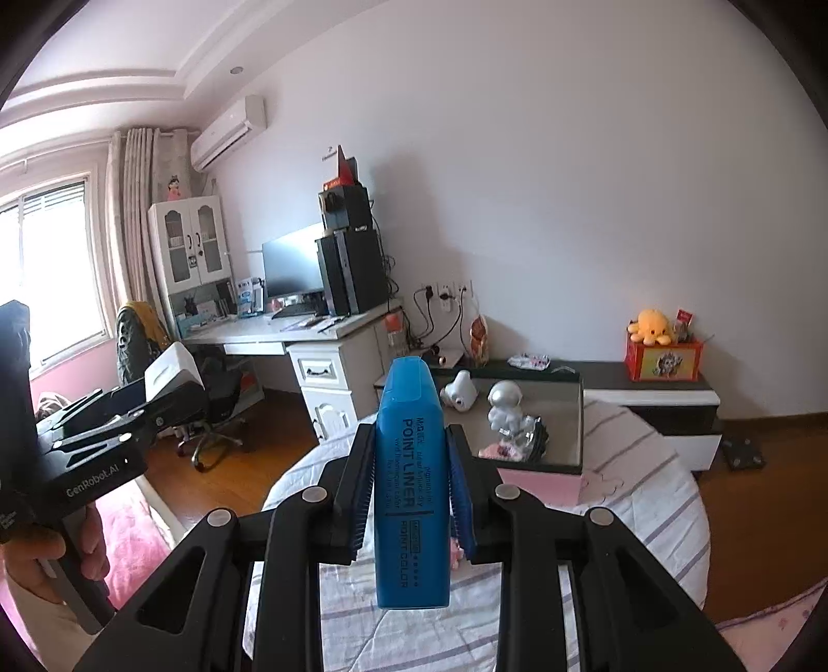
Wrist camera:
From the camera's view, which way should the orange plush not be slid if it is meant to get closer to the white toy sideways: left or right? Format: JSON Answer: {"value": "right"}
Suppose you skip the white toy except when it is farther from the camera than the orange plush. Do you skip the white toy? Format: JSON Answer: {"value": "yes"}
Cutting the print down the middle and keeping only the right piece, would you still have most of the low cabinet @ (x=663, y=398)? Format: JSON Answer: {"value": "yes"}
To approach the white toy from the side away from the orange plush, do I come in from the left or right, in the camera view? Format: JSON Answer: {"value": "left"}
